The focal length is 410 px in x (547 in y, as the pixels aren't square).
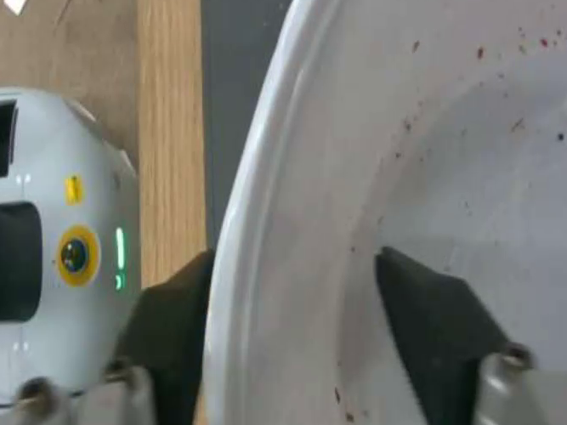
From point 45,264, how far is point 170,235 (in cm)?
68.3

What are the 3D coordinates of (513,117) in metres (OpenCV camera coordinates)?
(0.084, -0.026, 0.155)

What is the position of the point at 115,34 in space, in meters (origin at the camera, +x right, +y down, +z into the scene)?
(-0.441, -0.349, 1.071)

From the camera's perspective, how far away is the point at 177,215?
0.606ft

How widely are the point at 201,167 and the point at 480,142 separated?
0.371 ft

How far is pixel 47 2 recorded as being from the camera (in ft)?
3.643

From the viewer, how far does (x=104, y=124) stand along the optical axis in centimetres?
105.2

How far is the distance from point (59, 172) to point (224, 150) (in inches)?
28.15

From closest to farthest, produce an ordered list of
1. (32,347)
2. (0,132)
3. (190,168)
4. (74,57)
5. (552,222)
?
(552,222)
(190,168)
(32,347)
(0,132)
(74,57)

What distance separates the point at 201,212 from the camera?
183mm

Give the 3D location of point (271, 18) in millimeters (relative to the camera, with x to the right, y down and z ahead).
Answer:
(-6, -64, 185)

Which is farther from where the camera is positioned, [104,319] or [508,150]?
[104,319]

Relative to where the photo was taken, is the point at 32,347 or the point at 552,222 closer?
the point at 552,222

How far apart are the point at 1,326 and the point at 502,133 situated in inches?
33.87

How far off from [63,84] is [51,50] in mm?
84

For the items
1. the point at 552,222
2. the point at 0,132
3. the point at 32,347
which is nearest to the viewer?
the point at 552,222

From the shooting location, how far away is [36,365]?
0.727 metres

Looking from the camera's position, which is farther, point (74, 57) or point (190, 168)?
point (74, 57)

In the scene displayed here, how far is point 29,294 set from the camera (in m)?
0.731

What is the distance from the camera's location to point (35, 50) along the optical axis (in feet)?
3.619

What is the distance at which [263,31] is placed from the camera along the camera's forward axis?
7.29 inches

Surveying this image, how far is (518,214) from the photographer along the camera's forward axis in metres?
0.154

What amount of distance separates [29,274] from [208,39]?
71.0 cm
